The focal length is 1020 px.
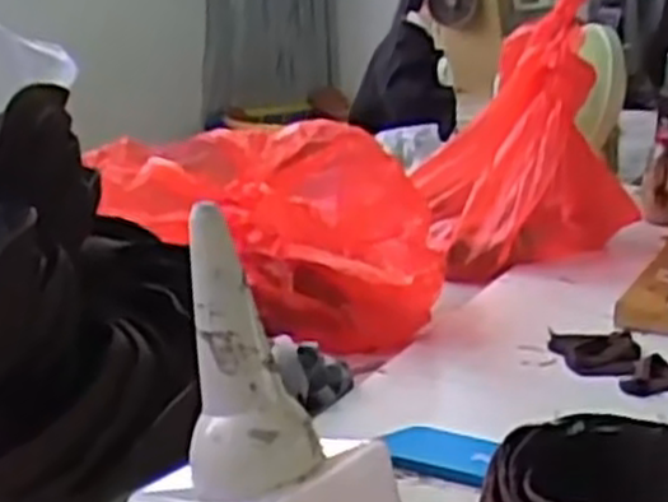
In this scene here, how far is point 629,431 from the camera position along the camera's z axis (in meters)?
0.731

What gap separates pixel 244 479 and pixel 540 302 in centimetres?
79.9

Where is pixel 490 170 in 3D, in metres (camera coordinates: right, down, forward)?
(0.230, -0.119, 1.489)

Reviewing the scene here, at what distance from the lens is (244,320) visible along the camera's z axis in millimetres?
555

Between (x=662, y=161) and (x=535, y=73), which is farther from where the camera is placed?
(x=662, y=161)

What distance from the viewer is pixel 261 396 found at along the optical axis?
0.548 metres

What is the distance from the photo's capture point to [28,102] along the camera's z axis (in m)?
0.871

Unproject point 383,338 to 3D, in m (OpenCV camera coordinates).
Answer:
(0.057, 0.100, 1.174)

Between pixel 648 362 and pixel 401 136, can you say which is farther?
pixel 401 136

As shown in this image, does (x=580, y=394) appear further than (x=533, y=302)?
No

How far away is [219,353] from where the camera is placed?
55.2cm

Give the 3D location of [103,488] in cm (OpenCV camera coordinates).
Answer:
(-16.1, 16.6, 72.7)

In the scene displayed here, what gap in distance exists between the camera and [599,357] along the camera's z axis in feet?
3.530

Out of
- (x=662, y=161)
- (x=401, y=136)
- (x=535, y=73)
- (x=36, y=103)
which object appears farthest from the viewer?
(x=401, y=136)

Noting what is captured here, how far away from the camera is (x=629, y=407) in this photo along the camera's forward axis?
993 millimetres

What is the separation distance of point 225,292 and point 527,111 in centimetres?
101.6

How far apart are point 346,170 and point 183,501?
0.772 meters

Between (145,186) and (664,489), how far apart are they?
0.782m

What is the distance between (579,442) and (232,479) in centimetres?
29.5

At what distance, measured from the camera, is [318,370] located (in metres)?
1.004

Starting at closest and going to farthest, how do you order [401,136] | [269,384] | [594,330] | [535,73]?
[269,384] → [594,330] → [535,73] → [401,136]

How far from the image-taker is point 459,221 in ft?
4.940

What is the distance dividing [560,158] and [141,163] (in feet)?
1.987
